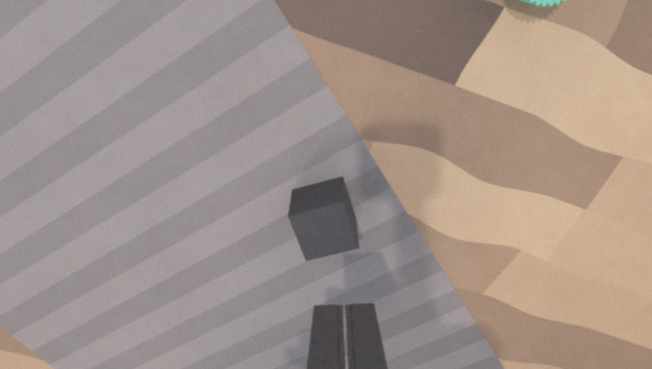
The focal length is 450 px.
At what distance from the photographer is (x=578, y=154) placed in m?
0.211

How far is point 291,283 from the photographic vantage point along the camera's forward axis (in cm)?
24.9

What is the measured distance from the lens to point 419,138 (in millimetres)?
208

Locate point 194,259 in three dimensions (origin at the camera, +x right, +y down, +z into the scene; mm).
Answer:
(-71, 40, 241)

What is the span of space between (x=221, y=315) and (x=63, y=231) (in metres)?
0.096

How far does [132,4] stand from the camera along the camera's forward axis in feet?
0.594

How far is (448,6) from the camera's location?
181mm

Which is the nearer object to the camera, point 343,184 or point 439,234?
point 343,184

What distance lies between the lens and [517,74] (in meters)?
0.194

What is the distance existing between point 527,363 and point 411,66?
20.3 centimetres

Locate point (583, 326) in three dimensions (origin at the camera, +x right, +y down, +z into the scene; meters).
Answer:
(0.151, 0.083, 0.263)

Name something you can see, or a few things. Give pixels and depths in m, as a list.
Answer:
- block (323, 219): 0.198 m

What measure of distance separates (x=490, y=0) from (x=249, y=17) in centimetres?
9.9

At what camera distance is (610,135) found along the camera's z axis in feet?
0.678

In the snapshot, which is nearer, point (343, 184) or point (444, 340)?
point (343, 184)

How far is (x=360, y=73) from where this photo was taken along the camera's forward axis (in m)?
0.194

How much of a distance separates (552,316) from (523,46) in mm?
160

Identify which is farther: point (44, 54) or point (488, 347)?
point (488, 347)
